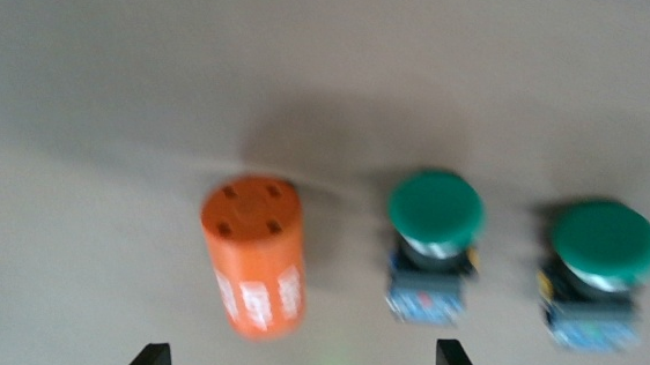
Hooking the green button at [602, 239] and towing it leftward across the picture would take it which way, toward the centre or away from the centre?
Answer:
Toward the centre
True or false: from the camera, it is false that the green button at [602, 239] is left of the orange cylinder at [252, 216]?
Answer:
True
